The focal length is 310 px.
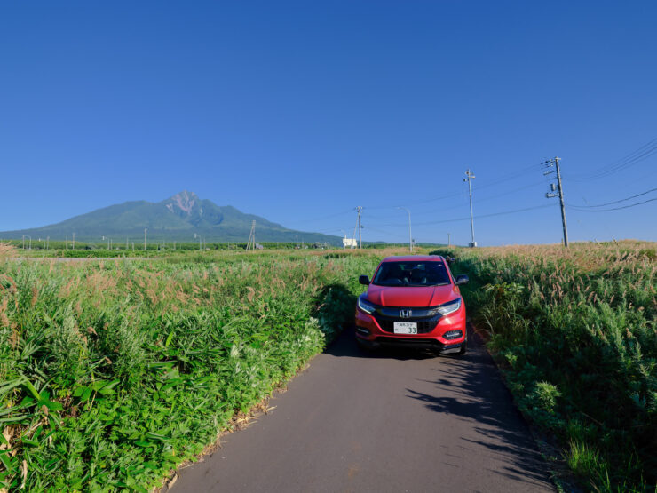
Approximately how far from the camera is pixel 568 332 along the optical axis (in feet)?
16.1

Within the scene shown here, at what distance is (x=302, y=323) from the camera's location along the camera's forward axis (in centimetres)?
571

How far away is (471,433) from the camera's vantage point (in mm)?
3281

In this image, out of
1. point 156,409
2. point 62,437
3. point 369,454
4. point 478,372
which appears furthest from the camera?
point 478,372

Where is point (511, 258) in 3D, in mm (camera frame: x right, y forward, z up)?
(6299, 10703, -397)

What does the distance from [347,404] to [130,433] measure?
2456 millimetres

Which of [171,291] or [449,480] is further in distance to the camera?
[171,291]

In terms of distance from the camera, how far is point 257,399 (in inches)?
150

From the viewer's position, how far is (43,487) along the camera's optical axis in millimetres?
1848

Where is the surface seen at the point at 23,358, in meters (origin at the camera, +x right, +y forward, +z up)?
(-2.11, 2.15, -0.77)

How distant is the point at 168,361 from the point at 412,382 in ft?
11.1

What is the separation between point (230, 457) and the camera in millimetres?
2922

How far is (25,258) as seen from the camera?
4754mm

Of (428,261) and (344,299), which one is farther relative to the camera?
(344,299)

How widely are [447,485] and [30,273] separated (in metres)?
4.73

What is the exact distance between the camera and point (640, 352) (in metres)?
3.61

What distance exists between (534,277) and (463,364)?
394 centimetres

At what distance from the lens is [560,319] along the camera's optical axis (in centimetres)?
530

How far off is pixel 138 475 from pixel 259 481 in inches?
36.6

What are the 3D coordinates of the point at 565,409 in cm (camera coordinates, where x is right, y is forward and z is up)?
(269, 354, -185)

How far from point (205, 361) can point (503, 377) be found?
14.0ft

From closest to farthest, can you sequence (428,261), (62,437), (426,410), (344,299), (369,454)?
(62,437), (369,454), (426,410), (428,261), (344,299)

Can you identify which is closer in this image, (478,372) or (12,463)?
(12,463)
